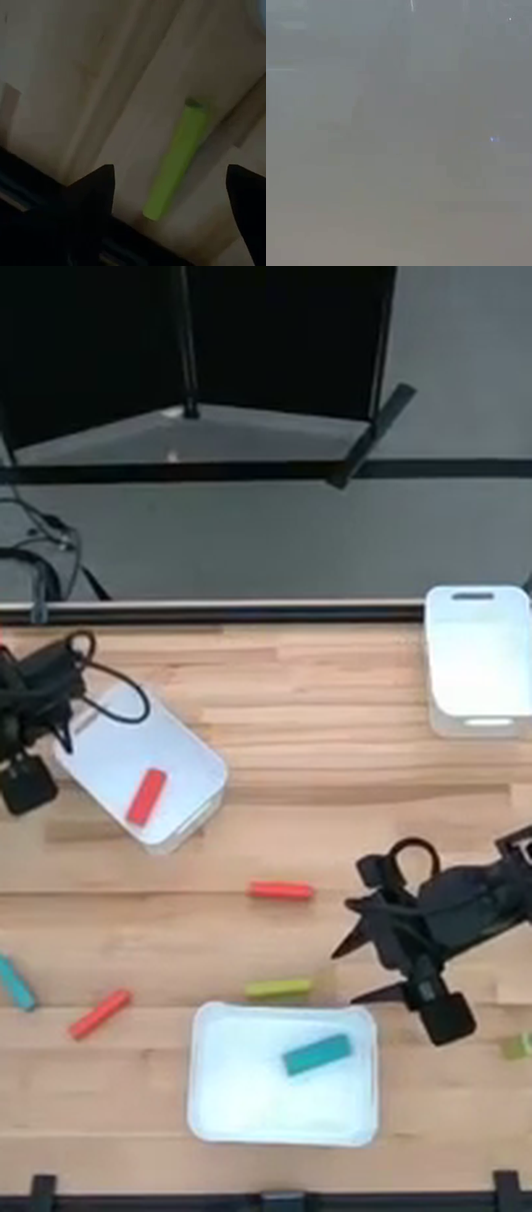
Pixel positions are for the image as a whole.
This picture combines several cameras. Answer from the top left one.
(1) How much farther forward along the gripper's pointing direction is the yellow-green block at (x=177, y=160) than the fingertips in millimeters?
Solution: Roughly 29 mm.
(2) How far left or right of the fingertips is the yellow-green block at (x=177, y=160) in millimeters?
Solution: Right by 5 mm.
